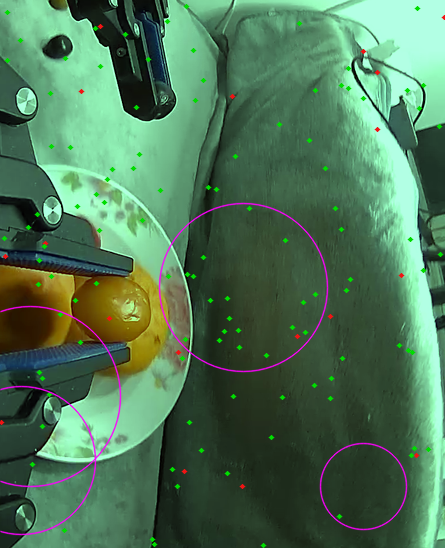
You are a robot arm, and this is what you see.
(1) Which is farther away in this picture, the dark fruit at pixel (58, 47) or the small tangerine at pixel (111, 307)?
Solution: the dark fruit
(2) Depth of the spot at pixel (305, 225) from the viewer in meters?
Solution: roughly 0.251 m
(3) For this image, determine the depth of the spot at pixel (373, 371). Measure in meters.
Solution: roughly 0.186 m
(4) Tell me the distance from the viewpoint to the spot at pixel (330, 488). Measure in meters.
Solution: roughly 0.168 m
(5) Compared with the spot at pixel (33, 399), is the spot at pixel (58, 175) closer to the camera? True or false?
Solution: false
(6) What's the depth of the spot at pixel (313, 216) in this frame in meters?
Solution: roughly 0.249 m
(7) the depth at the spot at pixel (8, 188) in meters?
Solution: roughly 0.063 m
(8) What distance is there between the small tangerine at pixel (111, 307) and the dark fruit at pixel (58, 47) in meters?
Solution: roughly 0.263 m
